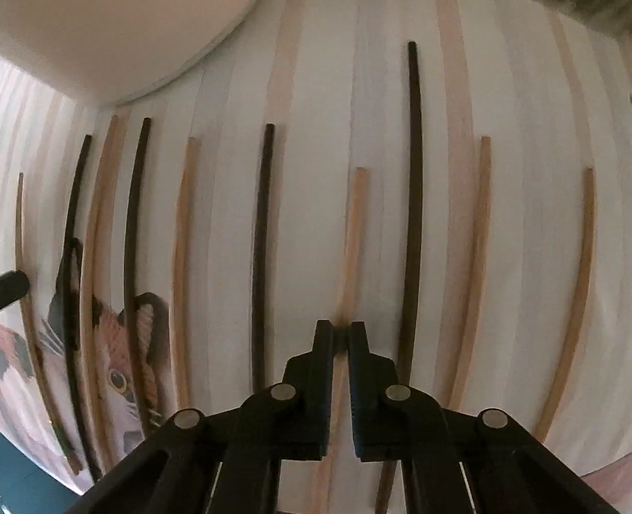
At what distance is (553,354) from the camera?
10.7 centimetres

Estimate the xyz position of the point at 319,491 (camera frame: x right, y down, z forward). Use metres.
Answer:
(-0.001, 0.113, 0.120)

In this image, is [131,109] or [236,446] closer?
[236,446]

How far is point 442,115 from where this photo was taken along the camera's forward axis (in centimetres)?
11.2

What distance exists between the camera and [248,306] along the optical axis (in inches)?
4.71

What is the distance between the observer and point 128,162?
12.6 cm

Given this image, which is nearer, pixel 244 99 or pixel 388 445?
pixel 388 445

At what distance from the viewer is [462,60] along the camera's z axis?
0.362 ft

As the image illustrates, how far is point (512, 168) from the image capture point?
10.8 cm

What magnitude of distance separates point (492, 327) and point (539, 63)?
0.14 metres

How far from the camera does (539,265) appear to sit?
0.351 feet

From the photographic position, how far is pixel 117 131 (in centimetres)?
12.5

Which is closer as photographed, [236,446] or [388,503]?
[236,446]

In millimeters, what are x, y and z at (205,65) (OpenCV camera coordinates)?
(-56, -92, 124)

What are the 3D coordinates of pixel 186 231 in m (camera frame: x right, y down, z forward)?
(-0.054, -0.010, 0.123)

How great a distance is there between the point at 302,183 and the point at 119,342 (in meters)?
0.11

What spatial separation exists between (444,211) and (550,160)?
0.06m

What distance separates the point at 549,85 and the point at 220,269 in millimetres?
180

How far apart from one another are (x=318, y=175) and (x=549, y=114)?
0.12 meters

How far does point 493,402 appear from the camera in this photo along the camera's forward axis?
0.11m
